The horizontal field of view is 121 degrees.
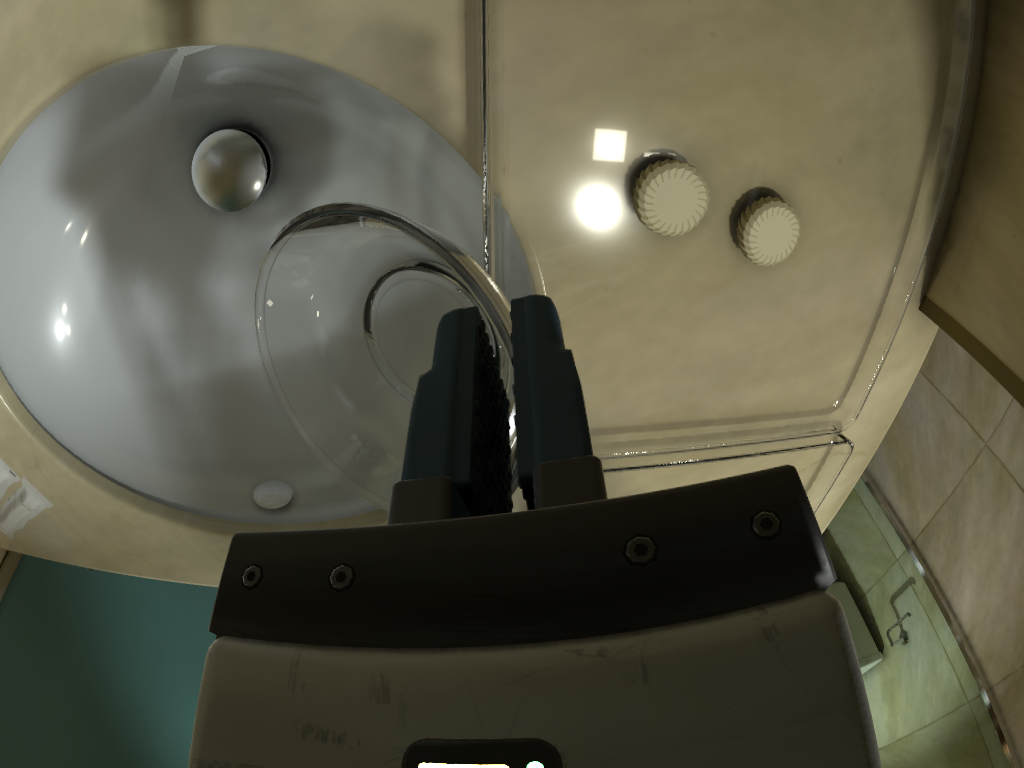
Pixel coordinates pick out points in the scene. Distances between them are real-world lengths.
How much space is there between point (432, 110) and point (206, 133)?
229 mm

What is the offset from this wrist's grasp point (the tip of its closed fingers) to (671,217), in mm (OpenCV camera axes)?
(76, -71, 81)

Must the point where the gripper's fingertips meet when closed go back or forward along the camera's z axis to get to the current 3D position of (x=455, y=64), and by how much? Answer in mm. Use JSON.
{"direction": "forward", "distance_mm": 45}

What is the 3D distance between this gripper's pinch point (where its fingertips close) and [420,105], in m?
0.133

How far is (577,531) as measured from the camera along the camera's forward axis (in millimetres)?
64

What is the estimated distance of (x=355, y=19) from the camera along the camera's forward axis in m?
0.158

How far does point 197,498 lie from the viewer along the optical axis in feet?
1.230

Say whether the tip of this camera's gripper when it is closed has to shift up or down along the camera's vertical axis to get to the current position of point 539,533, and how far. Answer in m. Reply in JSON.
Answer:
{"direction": "down", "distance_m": 0.028}

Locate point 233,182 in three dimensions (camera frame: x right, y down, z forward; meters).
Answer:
(-0.204, -0.147, 0.293)

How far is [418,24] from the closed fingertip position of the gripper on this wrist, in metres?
0.153

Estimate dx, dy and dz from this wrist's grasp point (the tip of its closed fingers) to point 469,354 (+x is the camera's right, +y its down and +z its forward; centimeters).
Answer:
(-0.9, 0.1, -2.6)

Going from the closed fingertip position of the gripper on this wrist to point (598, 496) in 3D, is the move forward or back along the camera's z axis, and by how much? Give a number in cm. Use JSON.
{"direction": "back", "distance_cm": 5.8}

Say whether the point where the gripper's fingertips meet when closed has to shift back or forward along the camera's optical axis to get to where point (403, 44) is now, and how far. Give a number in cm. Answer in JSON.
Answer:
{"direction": "forward", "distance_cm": 3.7}

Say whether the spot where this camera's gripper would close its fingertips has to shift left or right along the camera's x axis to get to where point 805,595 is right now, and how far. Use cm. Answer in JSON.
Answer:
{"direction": "right", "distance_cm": 3.8}

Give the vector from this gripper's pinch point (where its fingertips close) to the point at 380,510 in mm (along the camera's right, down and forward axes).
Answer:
(-104, 108, 235)

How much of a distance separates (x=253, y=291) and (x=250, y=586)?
1.192 ft

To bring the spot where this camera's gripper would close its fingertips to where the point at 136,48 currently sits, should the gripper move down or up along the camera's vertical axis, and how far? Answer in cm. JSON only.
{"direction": "up", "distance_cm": 15.4}

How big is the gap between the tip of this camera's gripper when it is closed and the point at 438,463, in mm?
52

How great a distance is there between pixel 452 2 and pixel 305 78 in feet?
0.465

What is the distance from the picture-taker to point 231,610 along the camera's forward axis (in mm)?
64
